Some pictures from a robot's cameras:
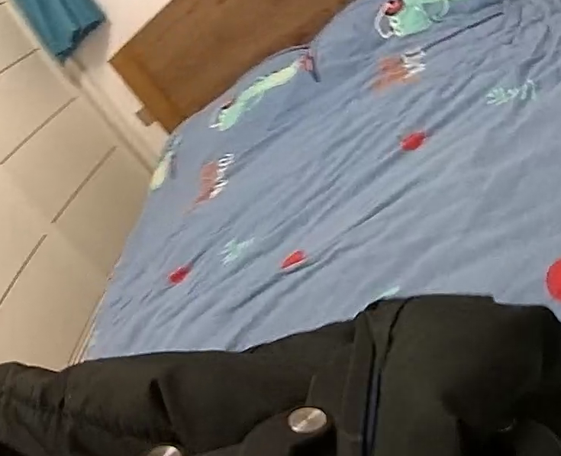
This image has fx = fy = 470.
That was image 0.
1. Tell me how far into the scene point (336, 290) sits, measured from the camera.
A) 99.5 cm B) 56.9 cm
B
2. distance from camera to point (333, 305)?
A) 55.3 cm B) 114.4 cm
A
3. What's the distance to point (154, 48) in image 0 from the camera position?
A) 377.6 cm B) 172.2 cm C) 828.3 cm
B
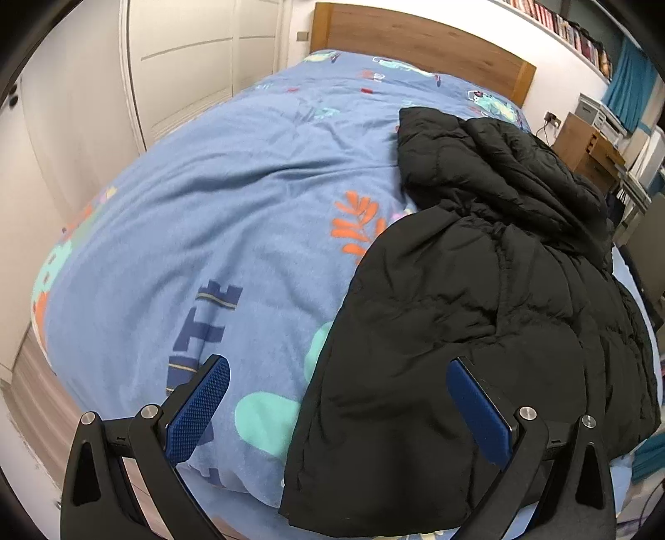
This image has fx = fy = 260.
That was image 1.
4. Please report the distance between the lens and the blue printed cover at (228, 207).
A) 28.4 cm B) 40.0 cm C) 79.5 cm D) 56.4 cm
A
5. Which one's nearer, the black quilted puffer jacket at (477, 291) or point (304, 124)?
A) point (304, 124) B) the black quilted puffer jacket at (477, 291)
B
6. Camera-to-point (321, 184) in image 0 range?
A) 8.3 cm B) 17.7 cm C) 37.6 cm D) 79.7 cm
D
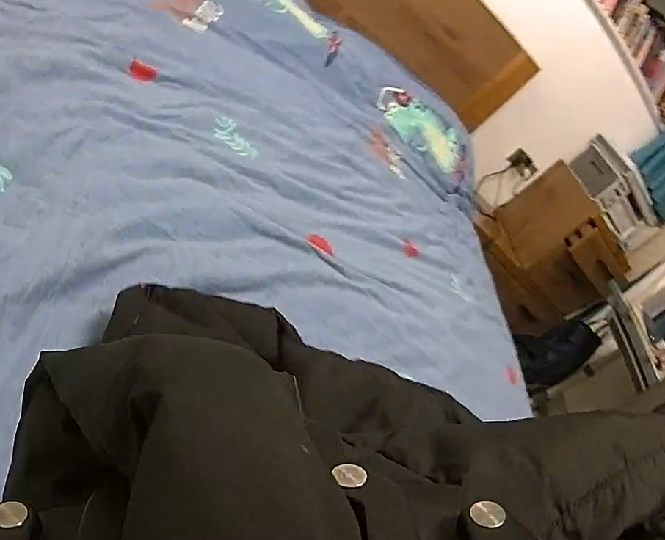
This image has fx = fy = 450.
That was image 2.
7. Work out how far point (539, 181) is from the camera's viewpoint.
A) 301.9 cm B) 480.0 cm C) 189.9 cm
C
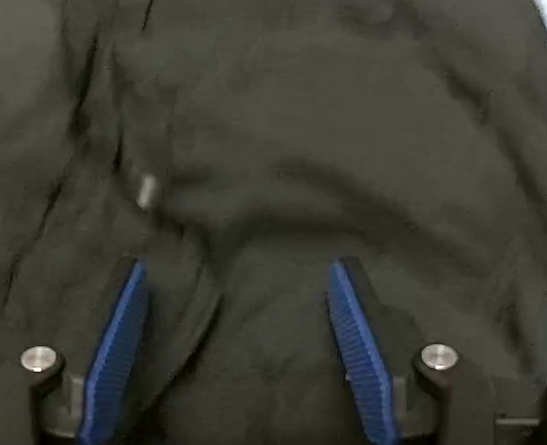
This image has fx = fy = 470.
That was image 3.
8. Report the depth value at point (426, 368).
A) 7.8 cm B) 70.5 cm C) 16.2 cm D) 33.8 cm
A
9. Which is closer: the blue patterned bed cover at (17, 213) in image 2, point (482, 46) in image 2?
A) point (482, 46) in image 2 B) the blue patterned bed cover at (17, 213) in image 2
B
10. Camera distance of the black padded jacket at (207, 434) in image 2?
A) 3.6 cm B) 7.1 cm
B
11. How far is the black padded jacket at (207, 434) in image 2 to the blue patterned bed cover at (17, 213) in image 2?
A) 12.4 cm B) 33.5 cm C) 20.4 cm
B
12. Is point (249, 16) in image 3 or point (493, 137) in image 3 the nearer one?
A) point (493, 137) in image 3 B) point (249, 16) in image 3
A
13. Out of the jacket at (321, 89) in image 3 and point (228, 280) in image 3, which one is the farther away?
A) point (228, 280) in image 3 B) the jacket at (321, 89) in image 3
B
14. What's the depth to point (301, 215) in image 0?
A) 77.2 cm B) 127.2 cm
A
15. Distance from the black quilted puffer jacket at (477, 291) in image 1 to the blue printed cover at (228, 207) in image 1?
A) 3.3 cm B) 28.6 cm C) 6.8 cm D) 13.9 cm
B
